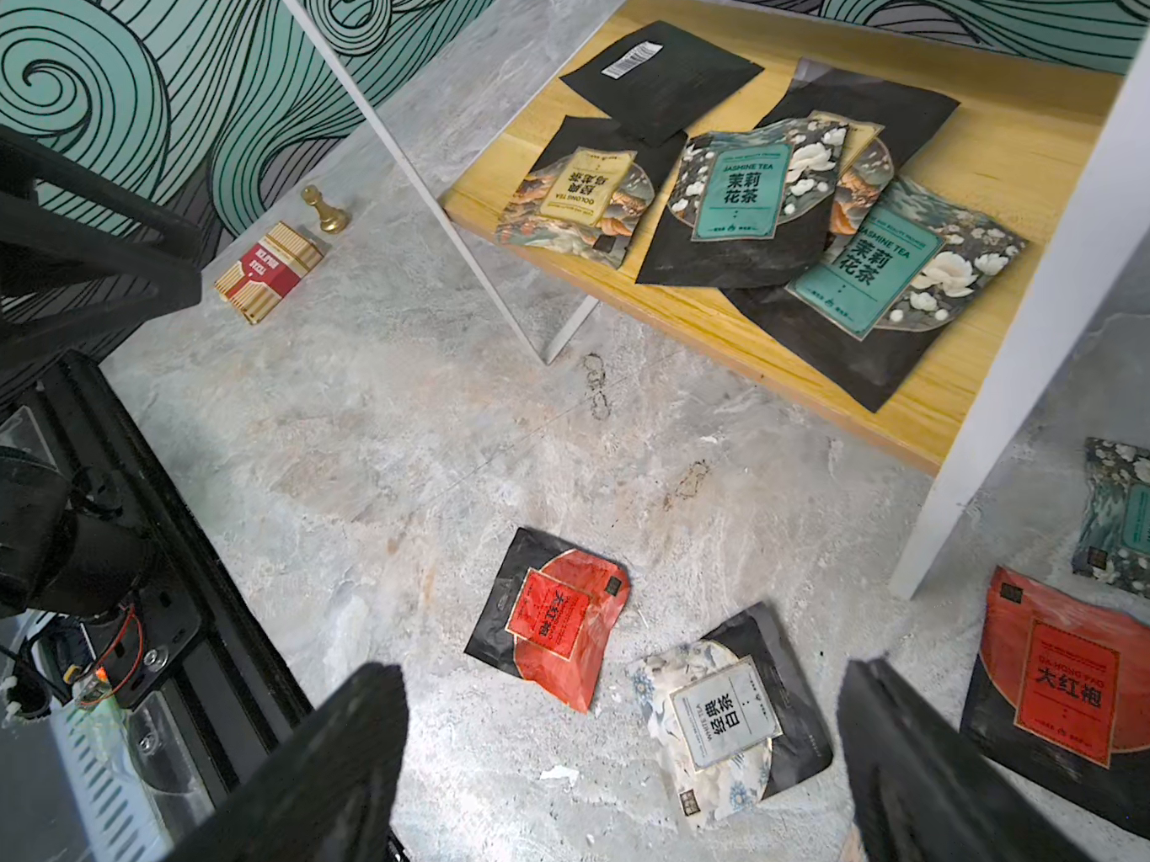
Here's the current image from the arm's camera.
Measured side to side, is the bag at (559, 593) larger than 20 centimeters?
no

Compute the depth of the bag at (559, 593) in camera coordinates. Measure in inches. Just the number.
14.0

